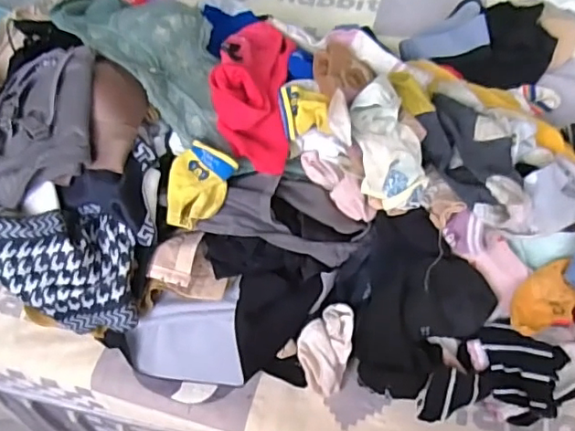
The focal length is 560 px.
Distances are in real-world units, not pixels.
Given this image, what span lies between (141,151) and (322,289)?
0.810 feet

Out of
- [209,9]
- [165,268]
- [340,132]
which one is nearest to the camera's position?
[340,132]

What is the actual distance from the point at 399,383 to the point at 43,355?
0.407m

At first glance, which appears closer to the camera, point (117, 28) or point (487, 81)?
point (117, 28)

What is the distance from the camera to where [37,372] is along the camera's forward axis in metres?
0.664

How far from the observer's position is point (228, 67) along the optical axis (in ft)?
1.969

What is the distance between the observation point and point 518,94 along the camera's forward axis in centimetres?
82.5

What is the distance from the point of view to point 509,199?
0.569m

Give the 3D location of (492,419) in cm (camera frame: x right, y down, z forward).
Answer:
(21.2, 21.1, 57.6)

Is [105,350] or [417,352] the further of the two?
[105,350]

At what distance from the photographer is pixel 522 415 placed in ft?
1.829

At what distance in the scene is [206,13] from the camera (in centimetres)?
77.0

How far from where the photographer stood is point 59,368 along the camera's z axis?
0.652 meters

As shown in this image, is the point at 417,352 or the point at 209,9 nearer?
the point at 417,352

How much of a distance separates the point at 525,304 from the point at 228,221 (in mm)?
313

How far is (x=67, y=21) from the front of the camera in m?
0.641

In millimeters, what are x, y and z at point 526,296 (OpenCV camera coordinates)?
(242, 82, 567)

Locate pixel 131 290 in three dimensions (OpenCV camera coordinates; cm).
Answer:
(-16.5, 7.9, 58.8)

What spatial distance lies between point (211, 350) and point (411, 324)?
0.215 m

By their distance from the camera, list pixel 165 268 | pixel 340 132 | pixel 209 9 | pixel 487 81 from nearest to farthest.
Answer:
pixel 340 132, pixel 165 268, pixel 209 9, pixel 487 81

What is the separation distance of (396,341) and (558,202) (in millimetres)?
230

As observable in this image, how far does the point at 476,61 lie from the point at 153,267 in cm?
57.9

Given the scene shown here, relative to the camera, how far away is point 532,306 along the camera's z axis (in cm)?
56.4
